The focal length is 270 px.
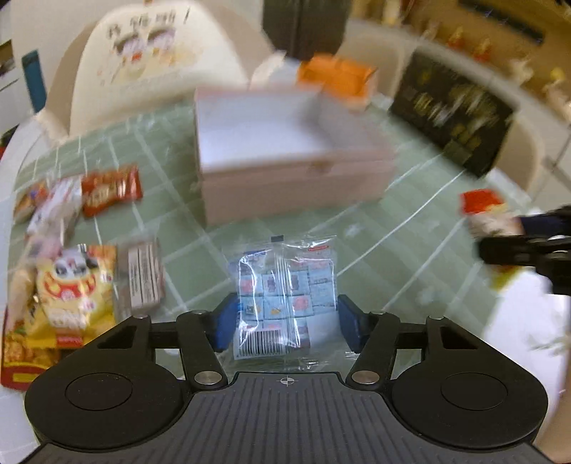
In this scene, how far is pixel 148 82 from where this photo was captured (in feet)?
1.238

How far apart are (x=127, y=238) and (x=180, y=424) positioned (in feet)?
0.765

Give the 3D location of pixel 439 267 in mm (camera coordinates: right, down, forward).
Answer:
(157, 34, 241)

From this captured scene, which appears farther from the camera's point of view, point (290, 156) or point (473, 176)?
point (473, 176)

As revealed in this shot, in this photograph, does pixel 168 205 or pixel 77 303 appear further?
pixel 168 205

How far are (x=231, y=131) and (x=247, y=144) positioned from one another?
4.1 centimetres

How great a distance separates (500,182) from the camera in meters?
0.374

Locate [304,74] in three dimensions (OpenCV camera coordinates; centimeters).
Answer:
(3.7, -32.7, 47.3)

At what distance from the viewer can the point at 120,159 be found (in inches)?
12.30

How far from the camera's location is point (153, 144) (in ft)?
1.112

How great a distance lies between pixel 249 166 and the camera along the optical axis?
0.211 m

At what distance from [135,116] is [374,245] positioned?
453 mm

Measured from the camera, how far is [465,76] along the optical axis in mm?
312

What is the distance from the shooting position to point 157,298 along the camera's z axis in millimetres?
196

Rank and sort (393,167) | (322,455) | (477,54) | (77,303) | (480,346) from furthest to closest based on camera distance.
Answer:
(477,54) > (393,167) > (77,303) > (480,346) > (322,455)

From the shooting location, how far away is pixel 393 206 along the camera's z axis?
11.52 inches

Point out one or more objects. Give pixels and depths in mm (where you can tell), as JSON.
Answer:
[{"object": "open pink box", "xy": [286, 156]}, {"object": "brown bar", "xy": [143, 278], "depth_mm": 205}]

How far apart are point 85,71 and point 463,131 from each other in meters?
0.688
